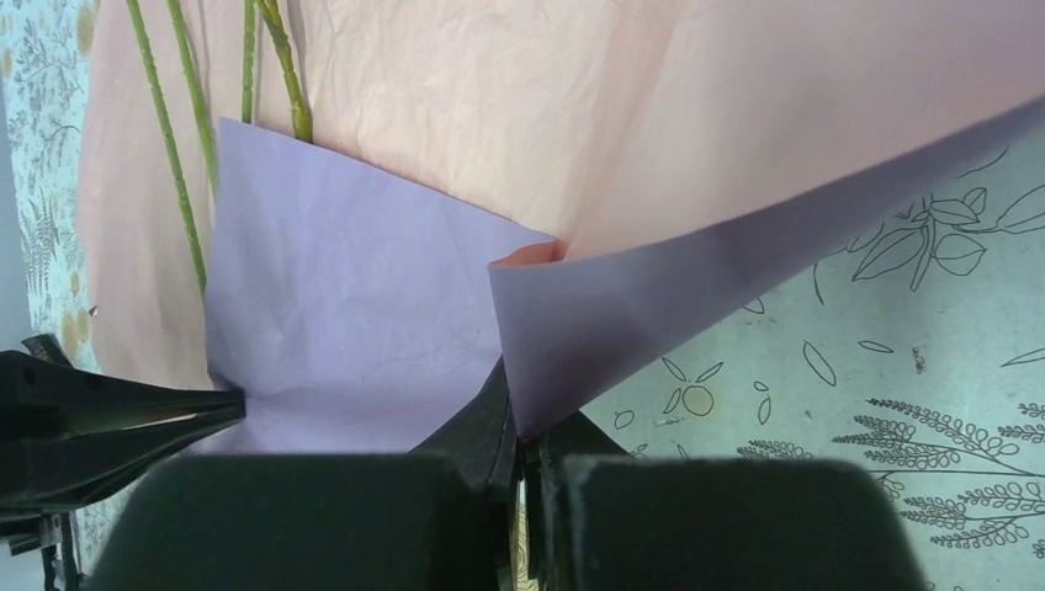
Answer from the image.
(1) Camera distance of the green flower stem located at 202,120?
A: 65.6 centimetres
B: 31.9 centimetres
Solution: B
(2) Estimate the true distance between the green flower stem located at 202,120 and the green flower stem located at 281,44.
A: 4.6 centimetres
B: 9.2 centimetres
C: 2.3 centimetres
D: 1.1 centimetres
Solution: B
